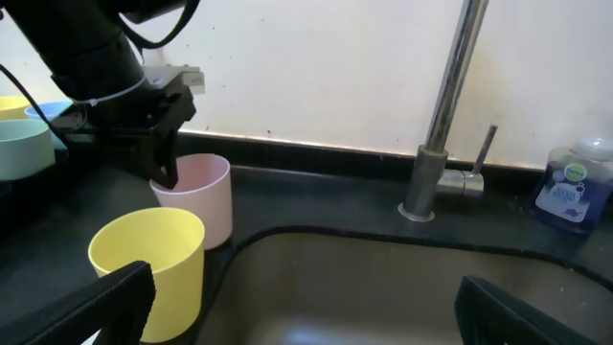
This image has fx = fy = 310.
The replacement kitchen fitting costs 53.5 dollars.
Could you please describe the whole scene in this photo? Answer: A sink is set into a dark counter, with a tap behind it and a bottle of purple-blue soap on the right. Several colourful cups, including yellow and pink ones, stand on the left, where a black robot arm reaches in. Behind the counter is a pale wall.
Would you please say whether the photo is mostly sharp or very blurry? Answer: Mostly sharp
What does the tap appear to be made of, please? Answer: Shiny metal
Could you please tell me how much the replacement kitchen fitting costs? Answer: The replacement kitchen fitting costs 53.5 dollars.
how far between the pink cup at (199, 199) and the tap at (442, 125)
In centimeters, please. Write numbers in words. Answer: twenty-eight centimetres
